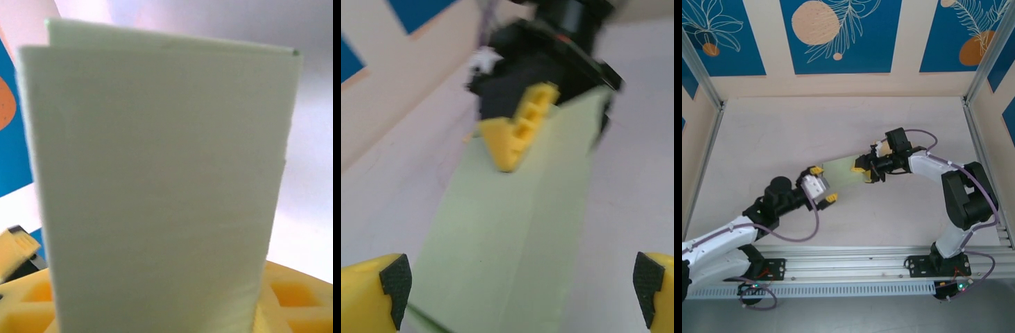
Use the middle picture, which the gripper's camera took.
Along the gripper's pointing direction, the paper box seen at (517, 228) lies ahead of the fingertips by 6.2 cm.
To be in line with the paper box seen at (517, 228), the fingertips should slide 0.2 cm left.
